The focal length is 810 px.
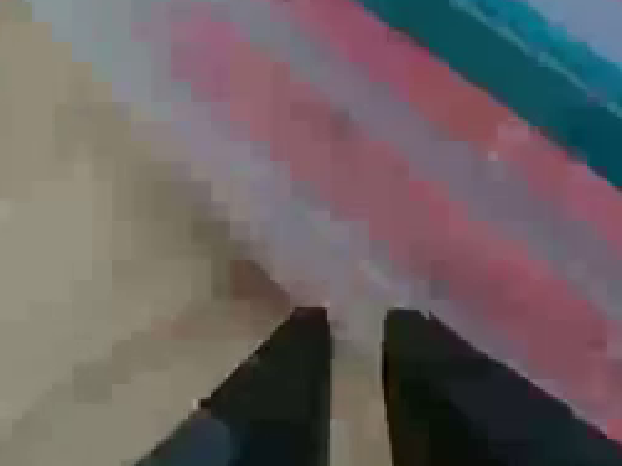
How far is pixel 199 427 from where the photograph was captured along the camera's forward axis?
0.07 meters

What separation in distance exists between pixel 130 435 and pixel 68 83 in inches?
3.72

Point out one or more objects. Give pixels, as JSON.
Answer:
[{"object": "tub wall", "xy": [199, 117]}]

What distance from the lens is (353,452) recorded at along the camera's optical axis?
18.8 centimetres

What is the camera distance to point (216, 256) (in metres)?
0.20

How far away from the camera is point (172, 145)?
20.9 cm

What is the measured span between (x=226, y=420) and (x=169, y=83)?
0.16 m

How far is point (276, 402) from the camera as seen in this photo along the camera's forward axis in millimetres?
72

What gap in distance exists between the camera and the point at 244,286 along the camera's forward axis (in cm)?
19.8

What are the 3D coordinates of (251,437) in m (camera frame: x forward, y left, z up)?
(0.066, 0.005, -0.017)

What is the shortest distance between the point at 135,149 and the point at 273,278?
50 mm

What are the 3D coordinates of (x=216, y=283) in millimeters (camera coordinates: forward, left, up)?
(197, 24, -12)

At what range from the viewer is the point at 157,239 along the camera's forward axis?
0.651ft

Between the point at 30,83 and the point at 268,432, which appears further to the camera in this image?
the point at 30,83

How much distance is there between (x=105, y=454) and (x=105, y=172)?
70 millimetres

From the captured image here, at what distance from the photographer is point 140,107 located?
21.1cm
